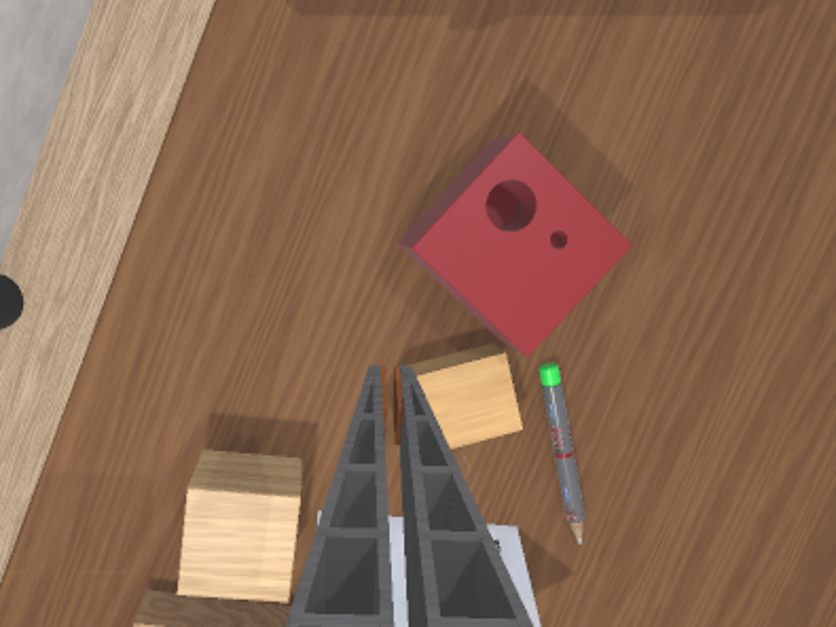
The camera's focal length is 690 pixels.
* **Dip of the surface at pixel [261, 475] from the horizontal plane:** 90 deg
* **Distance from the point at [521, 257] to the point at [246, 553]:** 19.5 cm
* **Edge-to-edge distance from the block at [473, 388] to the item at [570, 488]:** 2.1 cm
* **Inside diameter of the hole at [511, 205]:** 2.5 cm
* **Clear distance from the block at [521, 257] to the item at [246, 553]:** 12.4 cm
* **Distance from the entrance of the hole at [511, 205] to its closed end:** 3.4 cm
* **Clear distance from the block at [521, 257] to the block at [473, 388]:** 0.4 cm
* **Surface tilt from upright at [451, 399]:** 90 deg
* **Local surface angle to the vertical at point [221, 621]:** 1 deg
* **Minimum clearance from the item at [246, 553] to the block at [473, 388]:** 6.4 cm
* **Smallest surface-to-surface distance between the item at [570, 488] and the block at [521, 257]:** 2.8 cm
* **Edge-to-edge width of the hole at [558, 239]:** 0.9 cm
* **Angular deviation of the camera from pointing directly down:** 13 deg
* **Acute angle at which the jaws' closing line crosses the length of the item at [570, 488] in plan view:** 76 deg
